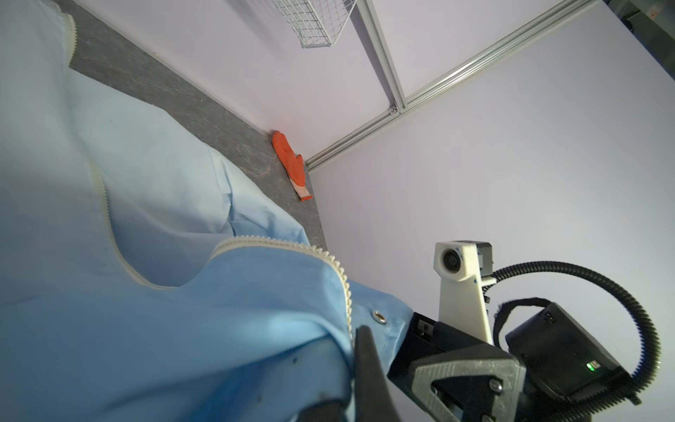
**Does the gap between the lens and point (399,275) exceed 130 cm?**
no

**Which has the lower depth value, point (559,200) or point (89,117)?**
Point (89,117) is closest.

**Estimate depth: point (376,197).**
Point (376,197) sits about 79.9 cm away.

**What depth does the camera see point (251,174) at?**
Maybe 56.7 cm.

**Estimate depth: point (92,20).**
36.9 cm, roughly.

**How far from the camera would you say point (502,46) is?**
Close to 68.6 cm.

